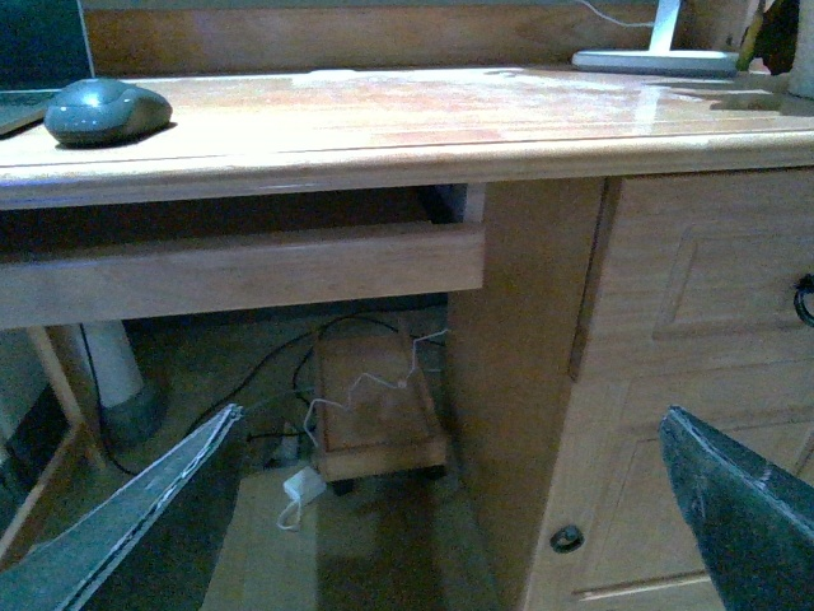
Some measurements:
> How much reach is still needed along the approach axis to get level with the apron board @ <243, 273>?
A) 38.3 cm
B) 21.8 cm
B
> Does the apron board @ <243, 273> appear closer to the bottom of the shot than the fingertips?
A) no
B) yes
A
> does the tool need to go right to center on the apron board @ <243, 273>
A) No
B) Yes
A
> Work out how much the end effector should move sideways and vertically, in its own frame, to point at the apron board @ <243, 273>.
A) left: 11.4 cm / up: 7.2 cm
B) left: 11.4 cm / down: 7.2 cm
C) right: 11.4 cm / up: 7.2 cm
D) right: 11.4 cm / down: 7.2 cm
B
